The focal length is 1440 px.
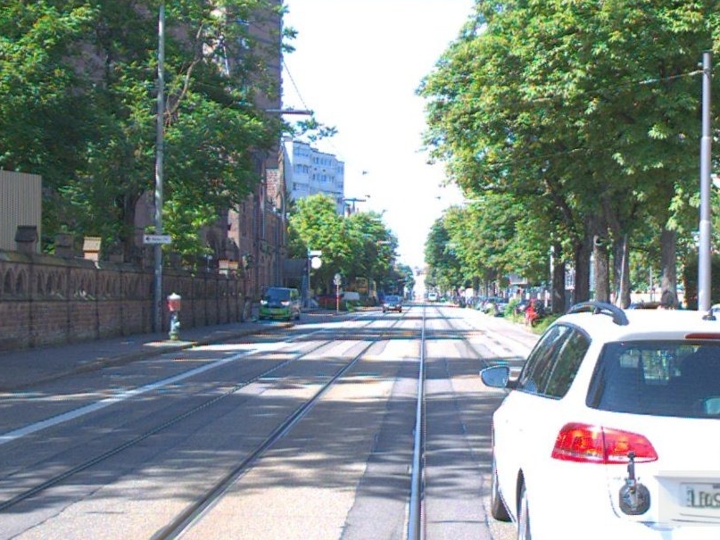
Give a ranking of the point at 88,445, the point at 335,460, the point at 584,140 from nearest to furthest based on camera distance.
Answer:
the point at 335,460
the point at 88,445
the point at 584,140

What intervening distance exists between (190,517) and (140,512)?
36 cm

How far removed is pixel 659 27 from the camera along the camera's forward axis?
3616 cm

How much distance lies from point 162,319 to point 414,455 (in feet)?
130

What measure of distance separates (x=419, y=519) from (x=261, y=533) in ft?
4.14

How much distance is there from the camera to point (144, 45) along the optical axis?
198 ft

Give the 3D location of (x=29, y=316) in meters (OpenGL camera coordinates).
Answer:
(-7.99, -1.07, -35.47)

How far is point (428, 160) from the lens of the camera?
68.5 metres

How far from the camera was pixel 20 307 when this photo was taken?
34586 mm

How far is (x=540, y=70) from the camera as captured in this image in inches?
1399

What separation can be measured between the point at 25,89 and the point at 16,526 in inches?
1385

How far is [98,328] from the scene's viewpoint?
42.6 meters

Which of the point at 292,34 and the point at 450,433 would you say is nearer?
the point at 450,433

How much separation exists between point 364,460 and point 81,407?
821 cm

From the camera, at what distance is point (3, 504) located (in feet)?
35.8

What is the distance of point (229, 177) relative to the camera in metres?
58.1

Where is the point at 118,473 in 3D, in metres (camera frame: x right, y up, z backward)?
(-2.06, -1.66, -12.46)

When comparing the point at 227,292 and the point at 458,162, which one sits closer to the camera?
the point at 458,162

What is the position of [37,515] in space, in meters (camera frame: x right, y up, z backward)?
(-2.24, -1.62, -10.14)

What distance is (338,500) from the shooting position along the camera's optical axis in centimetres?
1084

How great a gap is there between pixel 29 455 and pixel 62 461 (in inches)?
16.1

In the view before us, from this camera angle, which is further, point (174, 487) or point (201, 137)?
point (201, 137)

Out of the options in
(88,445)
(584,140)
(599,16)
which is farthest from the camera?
(584,140)
